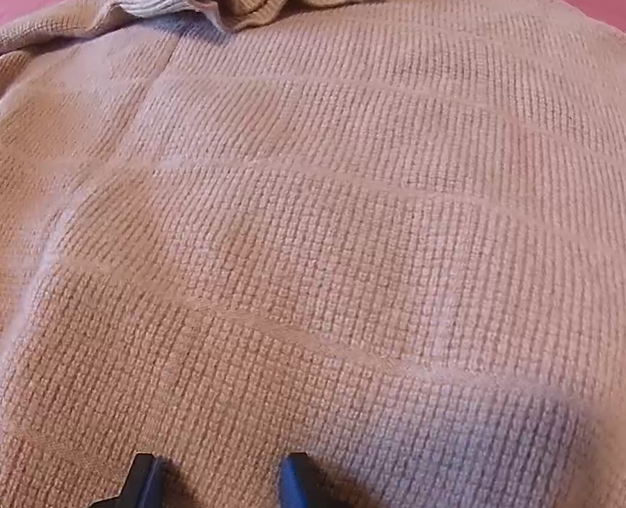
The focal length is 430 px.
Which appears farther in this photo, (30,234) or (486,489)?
(30,234)

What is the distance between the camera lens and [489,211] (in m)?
0.118

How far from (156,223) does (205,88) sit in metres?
0.071

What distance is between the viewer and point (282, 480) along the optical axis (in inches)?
3.68

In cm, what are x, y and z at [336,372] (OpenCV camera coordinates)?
(0.7, 3.0, 10.8)

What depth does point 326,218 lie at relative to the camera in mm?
128

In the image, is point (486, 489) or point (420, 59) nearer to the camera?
point (486, 489)

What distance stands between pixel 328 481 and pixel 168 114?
0.149m

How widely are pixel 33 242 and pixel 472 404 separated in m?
0.158

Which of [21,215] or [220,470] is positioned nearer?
[220,470]

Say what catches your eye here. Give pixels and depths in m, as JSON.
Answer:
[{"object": "pale pink knitted sweater", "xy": [299, 215], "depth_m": 0.130}]

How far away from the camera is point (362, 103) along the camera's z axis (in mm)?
150

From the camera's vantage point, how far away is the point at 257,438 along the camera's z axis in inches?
4.03

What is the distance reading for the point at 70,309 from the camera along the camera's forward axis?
0.390 ft

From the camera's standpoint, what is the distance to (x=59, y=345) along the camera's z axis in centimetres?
11.4

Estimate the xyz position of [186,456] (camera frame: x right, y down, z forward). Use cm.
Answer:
(-3.3, 5.3, 10.1)

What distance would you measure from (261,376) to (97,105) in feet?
0.505

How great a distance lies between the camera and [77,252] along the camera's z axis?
130mm
